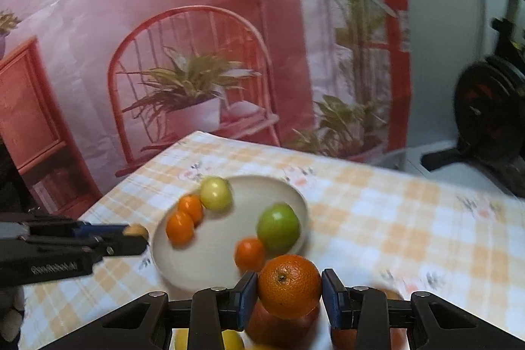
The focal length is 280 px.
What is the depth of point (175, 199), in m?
0.434
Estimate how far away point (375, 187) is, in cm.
38.9
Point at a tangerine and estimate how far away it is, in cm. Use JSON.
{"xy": [179, 224], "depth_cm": 32.8}
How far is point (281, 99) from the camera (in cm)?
74.0
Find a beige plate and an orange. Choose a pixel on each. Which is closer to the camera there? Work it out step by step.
Beige plate: at (204, 263), depth ~ 31.5 cm
Orange: at (288, 280), depth ~ 13.7 cm
Comparison: 13.7 < 31.5
Closer to the camera: orange
